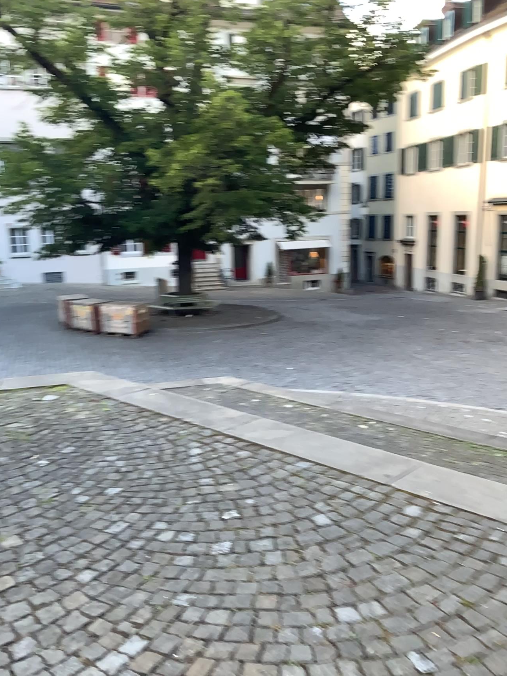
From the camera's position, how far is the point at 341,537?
2.49 meters

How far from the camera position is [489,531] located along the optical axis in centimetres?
249

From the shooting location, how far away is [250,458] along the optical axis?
10.9ft

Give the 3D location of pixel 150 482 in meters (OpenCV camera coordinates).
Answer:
(-0.51, 0.71, 3.08)

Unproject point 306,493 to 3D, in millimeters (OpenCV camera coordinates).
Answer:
(245, 720, 2885)

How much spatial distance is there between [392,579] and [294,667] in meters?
0.56

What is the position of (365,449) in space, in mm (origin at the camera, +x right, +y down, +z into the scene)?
(604, 602, 3363)

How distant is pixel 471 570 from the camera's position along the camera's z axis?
2.22m

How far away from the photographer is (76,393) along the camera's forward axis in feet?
15.2

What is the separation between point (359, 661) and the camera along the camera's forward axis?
178 cm

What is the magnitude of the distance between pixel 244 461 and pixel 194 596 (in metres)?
1.17

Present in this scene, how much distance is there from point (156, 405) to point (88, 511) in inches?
58.1

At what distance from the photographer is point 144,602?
212 cm

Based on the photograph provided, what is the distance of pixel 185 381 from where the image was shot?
4.90 meters

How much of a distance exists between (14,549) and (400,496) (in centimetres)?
165

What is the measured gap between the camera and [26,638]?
1.97 metres
